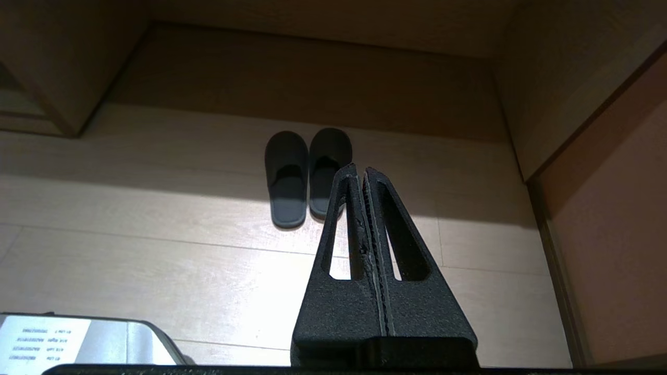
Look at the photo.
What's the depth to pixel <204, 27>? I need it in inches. 44.9 inches
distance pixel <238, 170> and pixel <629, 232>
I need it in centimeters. 81.8 centimeters
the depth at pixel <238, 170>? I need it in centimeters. 84.7 centimeters
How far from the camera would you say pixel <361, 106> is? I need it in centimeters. 99.9 centimeters
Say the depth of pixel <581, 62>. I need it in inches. 28.2 inches
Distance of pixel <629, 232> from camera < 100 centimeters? Yes
